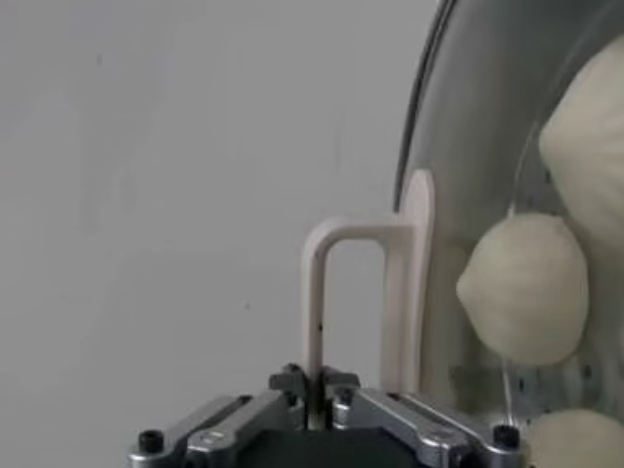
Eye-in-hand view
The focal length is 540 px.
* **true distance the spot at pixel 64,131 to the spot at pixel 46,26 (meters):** 0.089
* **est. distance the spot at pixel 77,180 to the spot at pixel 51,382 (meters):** 0.205
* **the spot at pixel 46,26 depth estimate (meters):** 0.457
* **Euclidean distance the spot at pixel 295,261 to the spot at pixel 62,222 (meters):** 0.221
